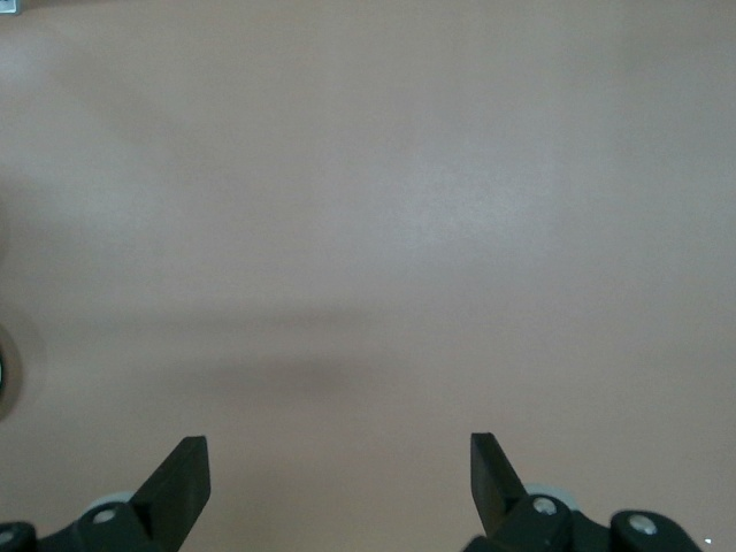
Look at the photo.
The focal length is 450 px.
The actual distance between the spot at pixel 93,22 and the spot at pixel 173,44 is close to 4 inches.
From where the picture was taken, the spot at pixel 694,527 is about 25 inches away.
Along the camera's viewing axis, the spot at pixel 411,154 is 24 inches out.
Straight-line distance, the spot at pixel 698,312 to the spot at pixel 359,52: 23 inches.
